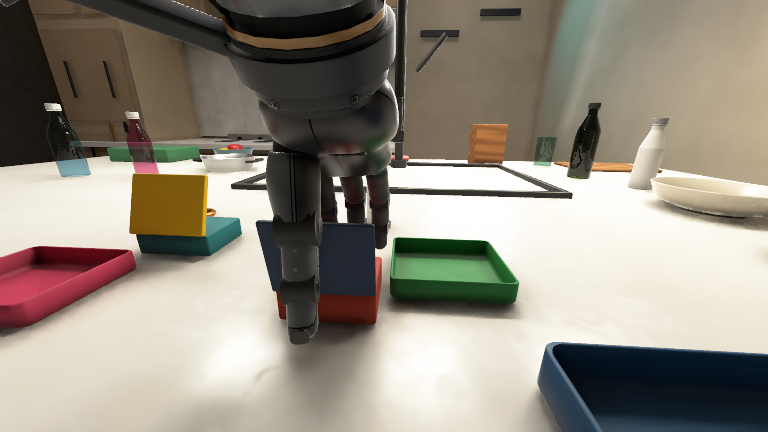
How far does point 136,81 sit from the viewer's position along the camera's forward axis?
97.28 inches

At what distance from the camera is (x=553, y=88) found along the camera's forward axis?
2965 millimetres

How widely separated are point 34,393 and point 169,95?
3.57m

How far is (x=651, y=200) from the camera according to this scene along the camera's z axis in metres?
0.69

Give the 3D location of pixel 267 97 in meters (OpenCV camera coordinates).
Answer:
(-0.044, -0.045, 0.103)

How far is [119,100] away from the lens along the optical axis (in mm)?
2496

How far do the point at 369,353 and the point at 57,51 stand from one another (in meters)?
3.91

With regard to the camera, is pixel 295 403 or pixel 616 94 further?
pixel 616 94

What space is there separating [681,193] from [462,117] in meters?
3.11

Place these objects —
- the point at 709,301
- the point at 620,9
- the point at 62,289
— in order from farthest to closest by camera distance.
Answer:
the point at 620,9, the point at 709,301, the point at 62,289

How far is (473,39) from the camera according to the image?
315.6cm

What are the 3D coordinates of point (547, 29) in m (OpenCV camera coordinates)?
(1.841, -2.100, 3.080)

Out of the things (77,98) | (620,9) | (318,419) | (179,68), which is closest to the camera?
(318,419)

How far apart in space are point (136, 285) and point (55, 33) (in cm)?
366.5

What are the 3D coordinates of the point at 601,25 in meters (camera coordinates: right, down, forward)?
(1.803, -1.579, 2.268)

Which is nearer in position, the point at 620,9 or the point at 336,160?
the point at 336,160

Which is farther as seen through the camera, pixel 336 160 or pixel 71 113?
pixel 71 113

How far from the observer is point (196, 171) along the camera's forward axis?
1011 millimetres

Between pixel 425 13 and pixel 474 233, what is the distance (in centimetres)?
353.9

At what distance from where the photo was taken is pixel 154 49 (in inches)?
103.86

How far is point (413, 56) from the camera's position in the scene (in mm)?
3250

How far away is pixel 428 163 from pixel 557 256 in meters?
0.88

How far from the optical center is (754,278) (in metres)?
0.33
